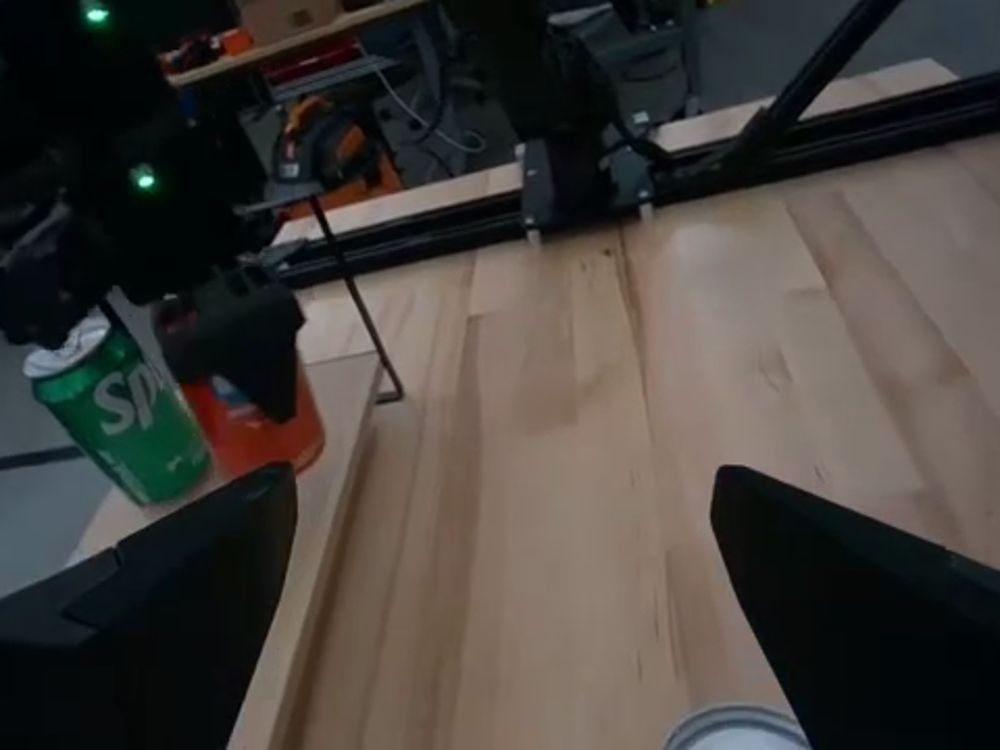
Operator: How far across, left or right, is the green can at [121, 417] from the jaws? Use cm.
Robot: 21.0cm left
Operator: fingertips to the green can at [121, 417], forward component along the gripper's axis only? Use cm.
Robot: 27.7cm
